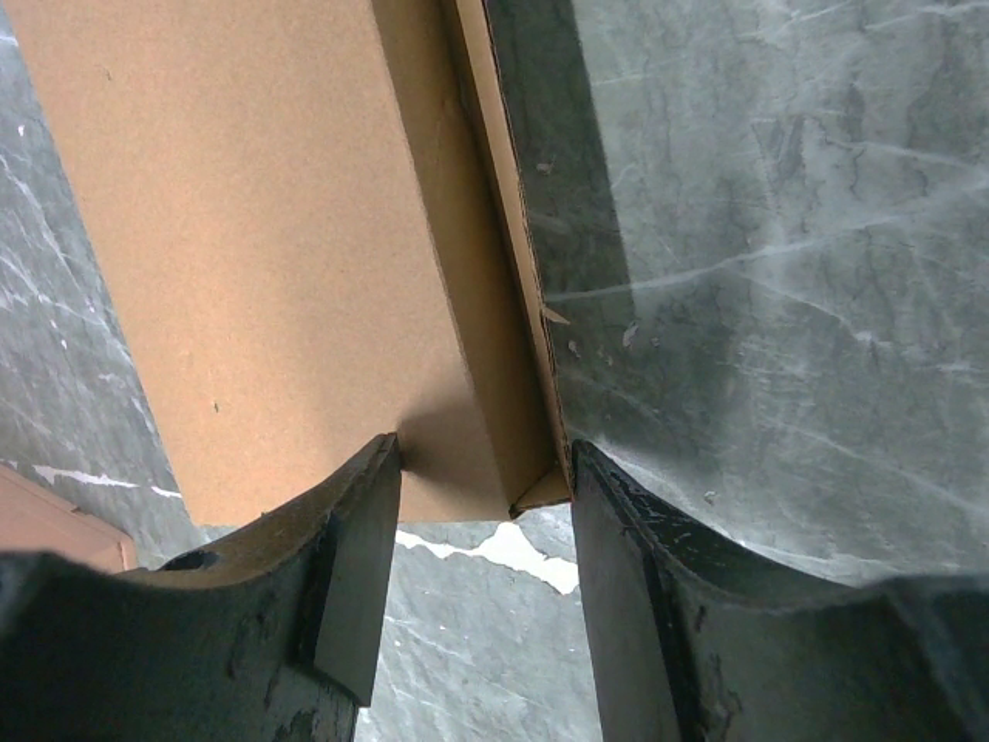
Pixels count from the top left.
Distance from the claw tips to the box at (272,163) is estimated at 3 inches.
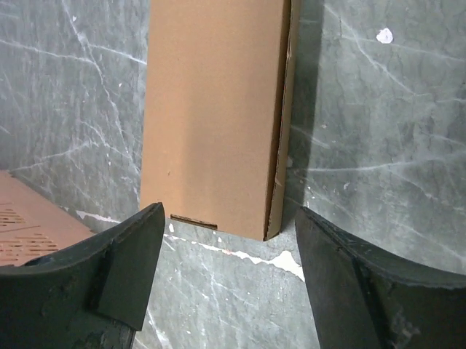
Distance from the claw tips to the box at (220,61) is estimated at 5 inches.
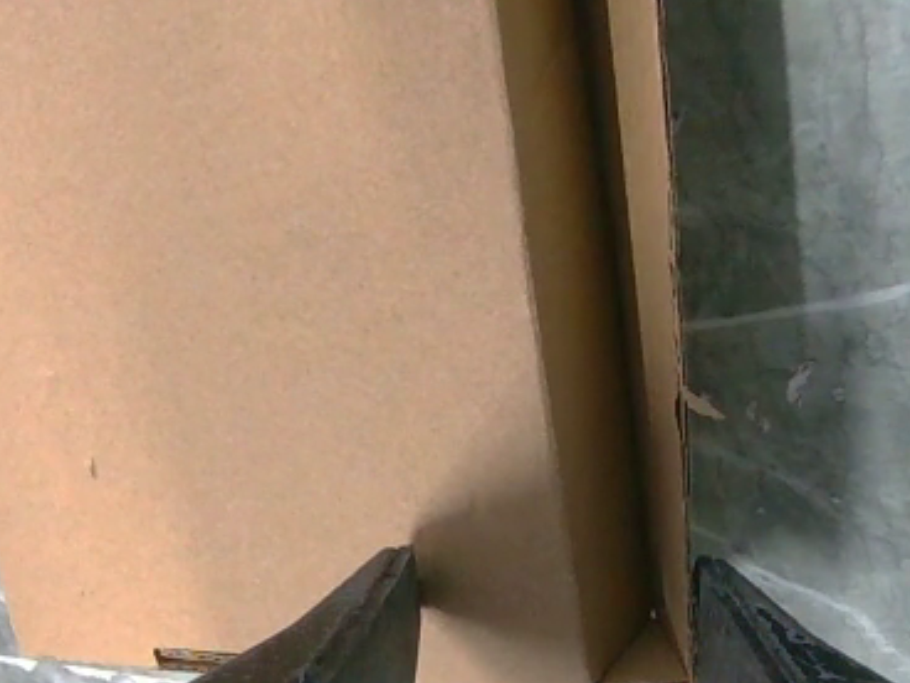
Distance from the claw tips to the cardboard at (236,127) is estimated at 3 inches.
